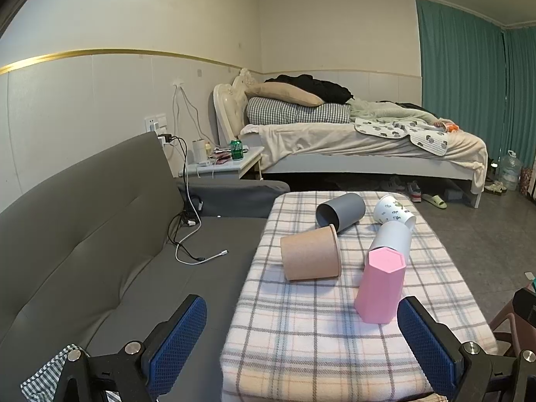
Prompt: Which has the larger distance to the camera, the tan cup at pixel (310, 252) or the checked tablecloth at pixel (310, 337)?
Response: The tan cup is deeper.

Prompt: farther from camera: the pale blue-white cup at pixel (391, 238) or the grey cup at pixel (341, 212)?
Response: My answer is the grey cup.

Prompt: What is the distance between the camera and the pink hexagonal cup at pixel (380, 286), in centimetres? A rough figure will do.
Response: It's about 28 cm away.

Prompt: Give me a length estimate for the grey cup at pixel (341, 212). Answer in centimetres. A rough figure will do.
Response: Maybe 12 cm.

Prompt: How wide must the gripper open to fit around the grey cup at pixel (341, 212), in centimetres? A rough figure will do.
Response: Probably around 7 cm.

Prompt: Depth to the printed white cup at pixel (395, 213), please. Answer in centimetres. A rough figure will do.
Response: 48 cm, roughly.

